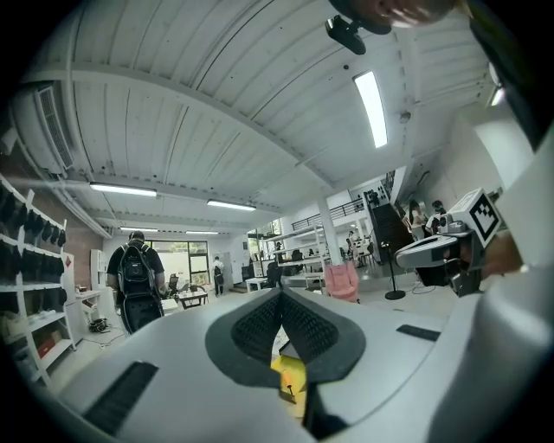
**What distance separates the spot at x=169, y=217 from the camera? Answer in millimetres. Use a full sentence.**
The camera is separated from the spot at x=169, y=217 by 3489 mm.

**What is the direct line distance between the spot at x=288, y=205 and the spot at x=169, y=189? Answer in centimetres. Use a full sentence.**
The straight-line distance between the spot at x=288, y=205 and the spot at x=169, y=189 is 329.2 cm.

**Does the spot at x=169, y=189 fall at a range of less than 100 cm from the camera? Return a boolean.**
false

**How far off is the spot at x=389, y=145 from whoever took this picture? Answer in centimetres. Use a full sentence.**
The spot at x=389, y=145 is at a depth of 196.3 cm.

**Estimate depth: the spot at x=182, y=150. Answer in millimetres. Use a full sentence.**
The estimated depth of the spot at x=182, y=150 from the camera is 1535 mm.

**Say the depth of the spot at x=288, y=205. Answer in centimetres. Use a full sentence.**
The camera sees the spot at x=288, y=205 at a depth of 425.9 cm.

